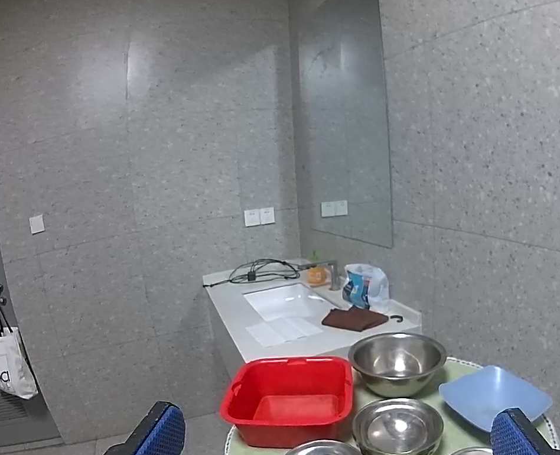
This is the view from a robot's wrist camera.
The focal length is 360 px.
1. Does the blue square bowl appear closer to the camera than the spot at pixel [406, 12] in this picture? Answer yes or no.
Yes.
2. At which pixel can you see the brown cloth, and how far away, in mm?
[353, 319], 1214 mm
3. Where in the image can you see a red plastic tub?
[291, 399]
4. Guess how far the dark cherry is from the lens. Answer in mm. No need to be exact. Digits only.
Can't see any dark cherry.
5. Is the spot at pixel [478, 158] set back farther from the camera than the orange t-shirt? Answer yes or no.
Orange t-shirt not visible.
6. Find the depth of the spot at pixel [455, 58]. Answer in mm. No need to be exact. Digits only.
888
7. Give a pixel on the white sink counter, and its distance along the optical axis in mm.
[234, 308], 1535 mm
